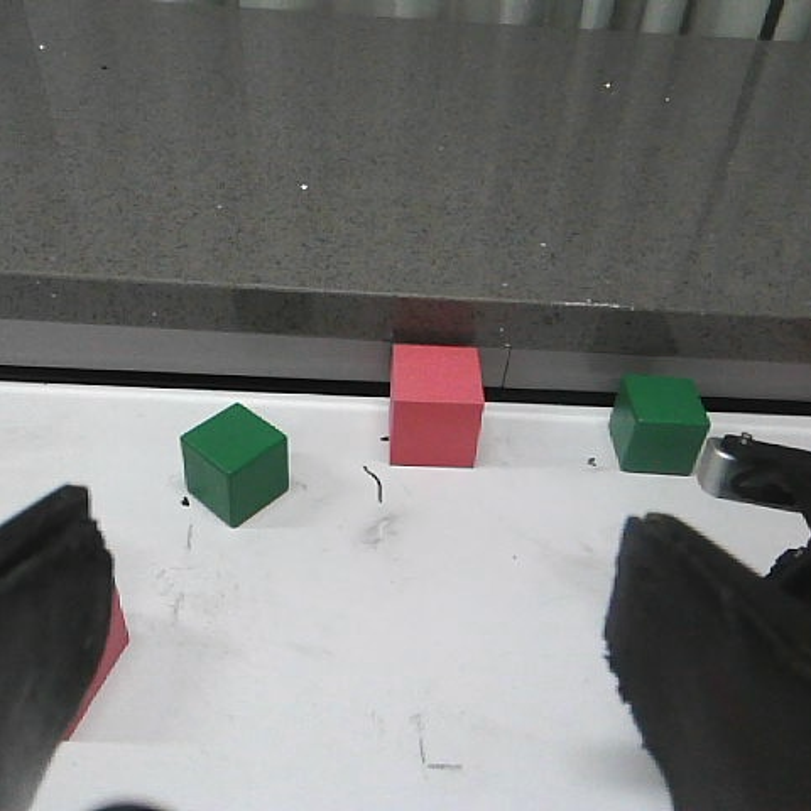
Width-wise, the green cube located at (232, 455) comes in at 7 centimetres.
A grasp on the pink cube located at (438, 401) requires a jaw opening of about 6 centimetres.
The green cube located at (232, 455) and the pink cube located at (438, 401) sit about 13 centimetres from each other.
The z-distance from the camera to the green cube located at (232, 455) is 50 centimetres.
